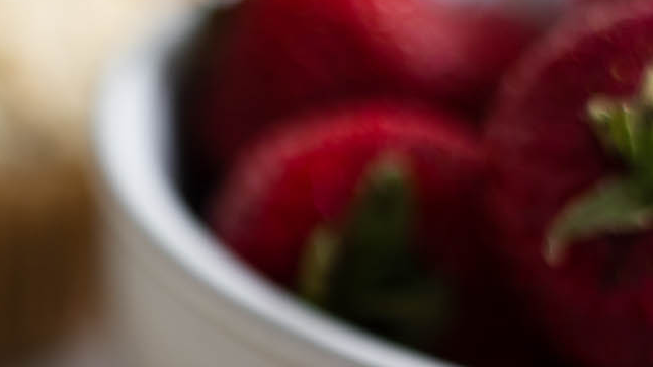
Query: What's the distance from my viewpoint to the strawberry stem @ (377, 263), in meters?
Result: 0.336 m
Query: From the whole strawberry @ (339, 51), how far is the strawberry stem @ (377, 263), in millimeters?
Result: 39 mm
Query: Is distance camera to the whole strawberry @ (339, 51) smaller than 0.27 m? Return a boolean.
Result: false
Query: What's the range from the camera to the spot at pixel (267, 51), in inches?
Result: 14.5 in
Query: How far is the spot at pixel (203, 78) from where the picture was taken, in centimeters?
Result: 38.1 cm
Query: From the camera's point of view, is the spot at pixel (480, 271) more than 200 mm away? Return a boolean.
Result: true
